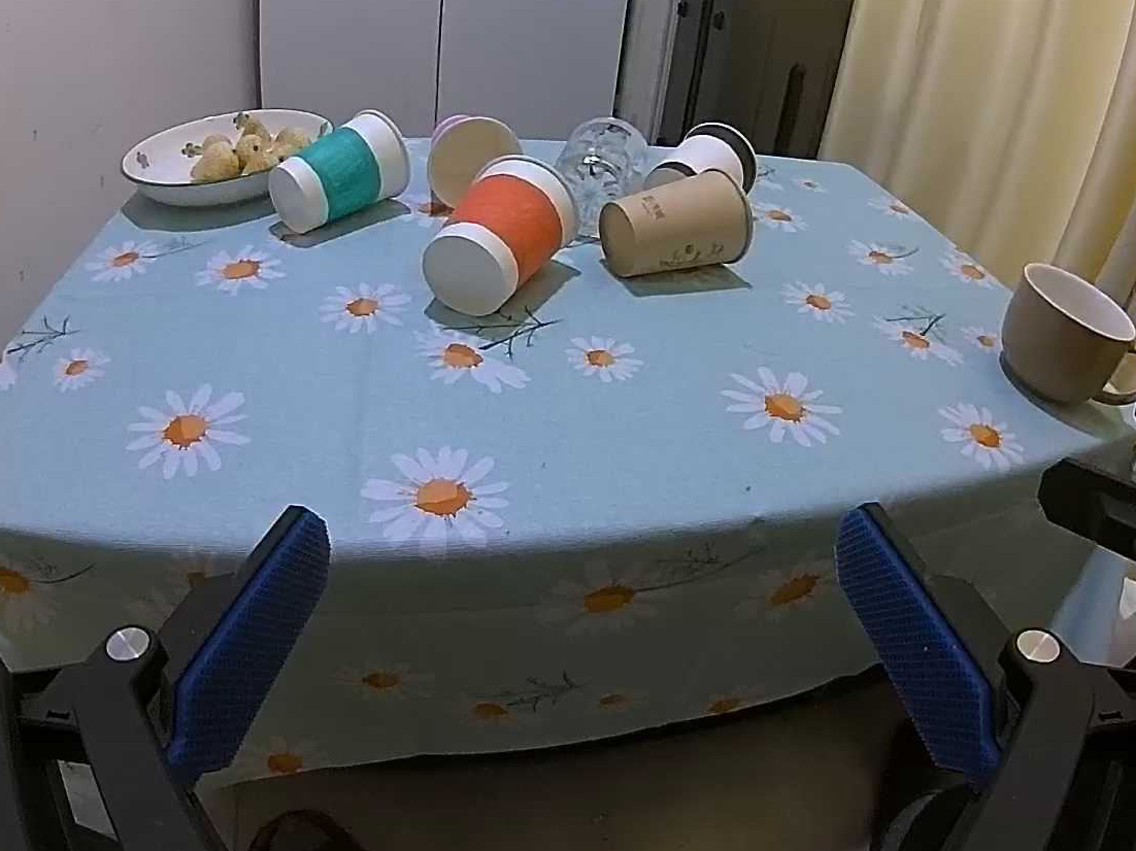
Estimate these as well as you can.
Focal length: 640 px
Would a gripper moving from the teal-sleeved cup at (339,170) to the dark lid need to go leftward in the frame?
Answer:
No.
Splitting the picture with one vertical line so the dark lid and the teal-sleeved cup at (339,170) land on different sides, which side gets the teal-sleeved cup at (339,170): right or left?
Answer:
Left.
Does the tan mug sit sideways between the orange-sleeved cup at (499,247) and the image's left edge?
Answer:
No.
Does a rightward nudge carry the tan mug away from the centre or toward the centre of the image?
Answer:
Away from the centre.
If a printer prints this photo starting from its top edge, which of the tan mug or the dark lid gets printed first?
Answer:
The dark lid.
